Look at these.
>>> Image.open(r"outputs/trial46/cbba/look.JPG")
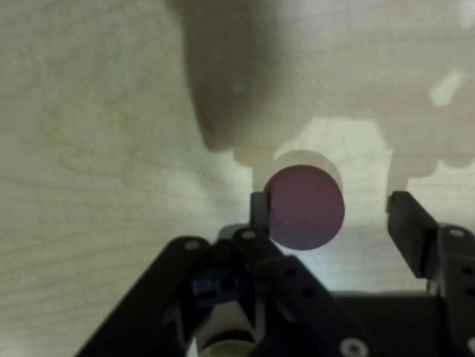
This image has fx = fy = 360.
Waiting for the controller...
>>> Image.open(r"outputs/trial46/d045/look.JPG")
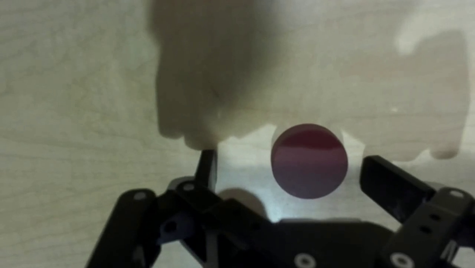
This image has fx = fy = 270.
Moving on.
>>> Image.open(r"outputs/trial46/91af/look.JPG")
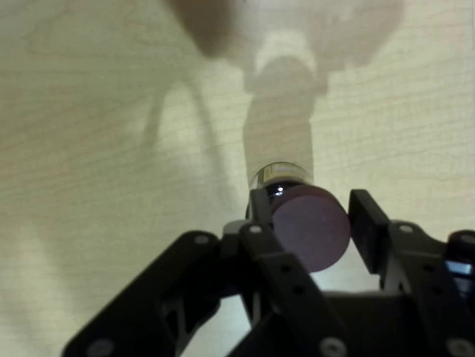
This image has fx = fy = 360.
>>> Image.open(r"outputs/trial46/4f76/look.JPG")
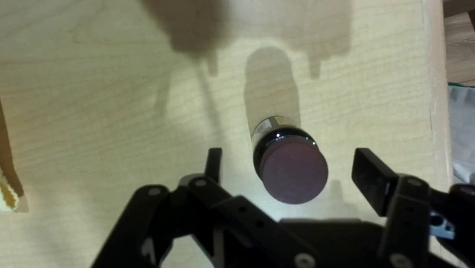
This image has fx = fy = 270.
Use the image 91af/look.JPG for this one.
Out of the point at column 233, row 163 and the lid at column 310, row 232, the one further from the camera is the point at column 233, row 163.
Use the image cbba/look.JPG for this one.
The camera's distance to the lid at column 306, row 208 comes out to 16.0 cm.
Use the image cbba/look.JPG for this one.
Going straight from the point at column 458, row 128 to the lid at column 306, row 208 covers 7.8 cm.
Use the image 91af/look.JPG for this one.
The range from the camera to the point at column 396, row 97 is 24.7 cm.
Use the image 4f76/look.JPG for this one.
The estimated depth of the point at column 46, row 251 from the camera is 28.2 cm.
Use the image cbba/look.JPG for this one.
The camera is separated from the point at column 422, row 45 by 15.2 cm.
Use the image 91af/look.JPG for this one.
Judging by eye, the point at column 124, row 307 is 8.9 cm from the camera.
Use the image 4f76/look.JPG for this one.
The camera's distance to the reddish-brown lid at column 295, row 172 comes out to 16.1 cm.
